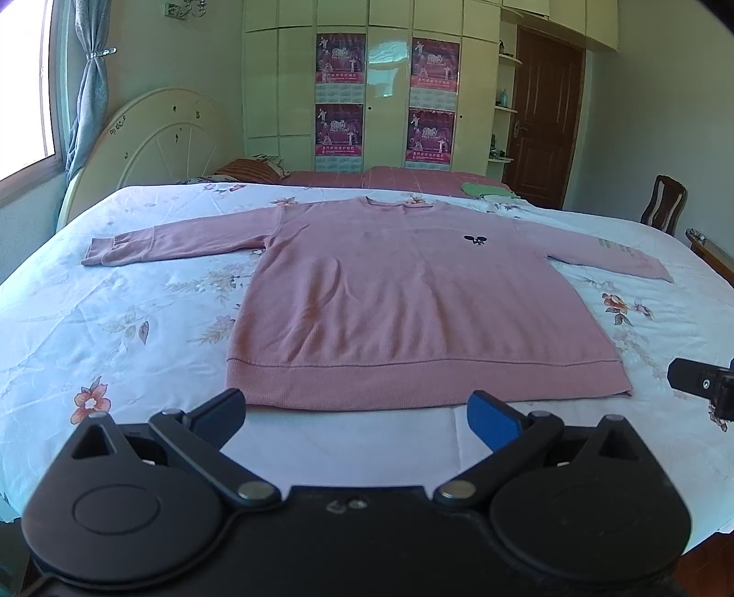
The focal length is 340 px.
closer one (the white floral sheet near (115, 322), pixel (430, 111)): the white floral sheet near (115, 322)
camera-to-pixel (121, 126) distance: 956 millimeters
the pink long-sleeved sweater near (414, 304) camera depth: 407 millimeters
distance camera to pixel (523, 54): 2233 millimeters
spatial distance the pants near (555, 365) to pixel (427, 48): pants not visible
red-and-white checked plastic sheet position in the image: no red-and-white checked plastic sheet in this image
